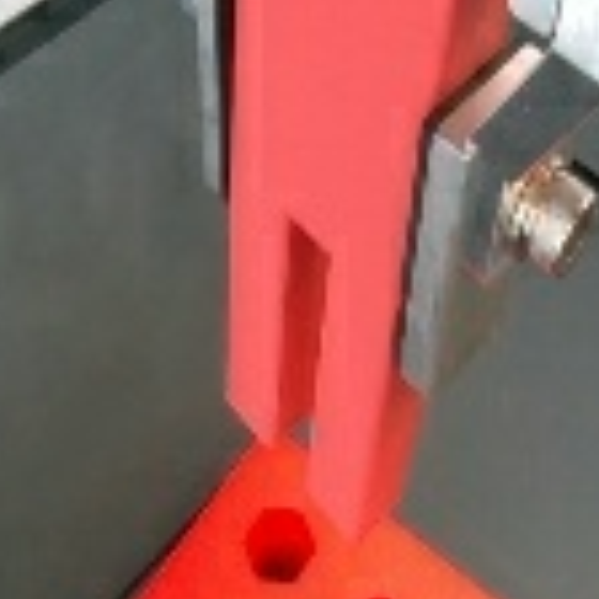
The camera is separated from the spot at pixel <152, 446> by 0.465 meters.
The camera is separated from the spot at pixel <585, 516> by 0.487 meters.
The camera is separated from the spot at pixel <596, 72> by 0.099 meters.
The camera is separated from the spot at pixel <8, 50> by 0.441 meters.
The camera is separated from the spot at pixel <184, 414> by 0.477 meters.
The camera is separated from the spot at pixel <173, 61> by 0.487 meters.
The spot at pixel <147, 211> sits 0.472 meters from the camera.
